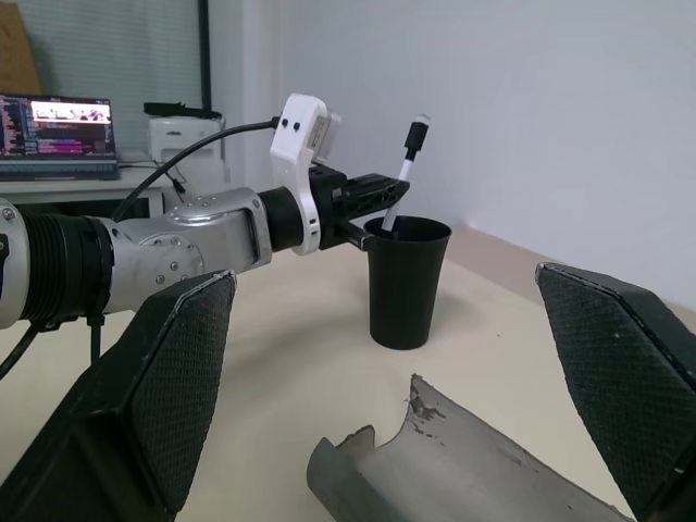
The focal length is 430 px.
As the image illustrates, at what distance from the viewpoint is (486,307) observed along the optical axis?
0.509 meters

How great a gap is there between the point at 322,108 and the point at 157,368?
0.264 meters

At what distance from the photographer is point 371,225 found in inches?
16.66

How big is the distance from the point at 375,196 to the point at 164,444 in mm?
308

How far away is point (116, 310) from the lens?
0.242m

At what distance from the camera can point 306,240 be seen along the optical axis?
32.3cm

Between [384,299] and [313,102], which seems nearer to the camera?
[313,102]

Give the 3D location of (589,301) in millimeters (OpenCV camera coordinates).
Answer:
(46, 8, 79)

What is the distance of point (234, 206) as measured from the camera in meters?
0.287

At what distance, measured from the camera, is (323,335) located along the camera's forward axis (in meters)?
0.431

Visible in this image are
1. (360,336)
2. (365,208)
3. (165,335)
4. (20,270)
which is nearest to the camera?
(165,335)

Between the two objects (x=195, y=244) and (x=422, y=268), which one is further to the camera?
(x=422, y=268)

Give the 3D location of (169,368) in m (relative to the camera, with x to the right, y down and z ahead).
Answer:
(-0.027, 0.017, 0.066)

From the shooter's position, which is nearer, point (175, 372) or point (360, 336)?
point (175, 372)

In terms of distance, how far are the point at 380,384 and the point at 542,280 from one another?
27.9 cm

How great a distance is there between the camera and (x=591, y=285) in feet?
0.263

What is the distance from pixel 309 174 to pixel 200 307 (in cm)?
24.8

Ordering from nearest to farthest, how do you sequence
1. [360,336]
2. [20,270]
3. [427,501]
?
[20,270] < [427,501] < [360,336]

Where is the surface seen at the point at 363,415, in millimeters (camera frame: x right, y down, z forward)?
(15, 118, 321)

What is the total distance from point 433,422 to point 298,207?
17.8 centimetres

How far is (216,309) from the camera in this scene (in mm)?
89

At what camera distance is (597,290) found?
0.078 m

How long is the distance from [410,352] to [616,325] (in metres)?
0.348
